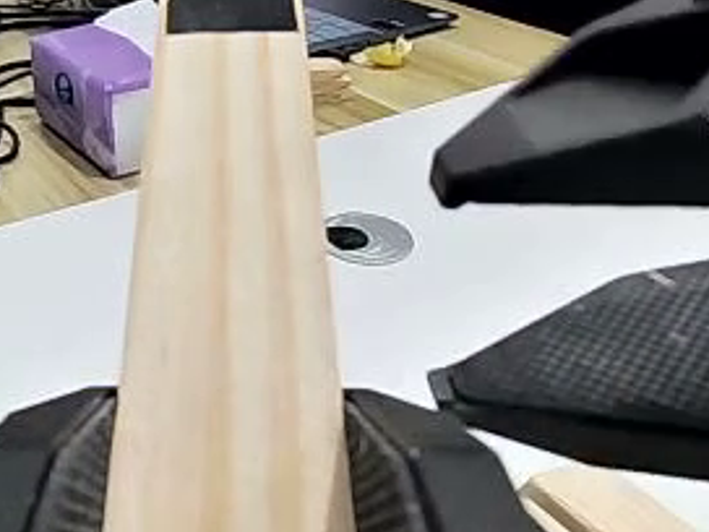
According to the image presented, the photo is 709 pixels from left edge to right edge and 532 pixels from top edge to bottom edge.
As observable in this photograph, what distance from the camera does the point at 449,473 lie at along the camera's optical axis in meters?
0.073

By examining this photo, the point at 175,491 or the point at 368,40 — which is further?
the point at 368,40

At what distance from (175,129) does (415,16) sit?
2.796 ft

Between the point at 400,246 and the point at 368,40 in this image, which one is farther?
the point at 368,40

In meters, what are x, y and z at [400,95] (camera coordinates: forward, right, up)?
(0.761, 0.037, 0.151)

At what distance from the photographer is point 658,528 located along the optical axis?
0.300 m

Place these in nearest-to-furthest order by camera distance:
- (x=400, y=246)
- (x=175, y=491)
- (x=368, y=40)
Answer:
(x=175, y=491), (x=400, y=246), (x=368, y=40)

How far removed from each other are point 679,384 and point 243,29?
91 millimetres

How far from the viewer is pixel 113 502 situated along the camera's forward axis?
84mm

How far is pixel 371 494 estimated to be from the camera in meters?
0.081

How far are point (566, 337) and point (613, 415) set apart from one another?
0.047 feet

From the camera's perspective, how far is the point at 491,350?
111mm

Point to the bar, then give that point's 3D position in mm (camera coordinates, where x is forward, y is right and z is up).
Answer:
(233, 392), at (95, -15, -15)

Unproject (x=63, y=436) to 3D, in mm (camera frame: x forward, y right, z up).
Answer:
(77, -30, -17)

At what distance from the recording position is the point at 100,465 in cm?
8.4

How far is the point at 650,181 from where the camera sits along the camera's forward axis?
84mm

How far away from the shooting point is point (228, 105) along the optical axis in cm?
13.0
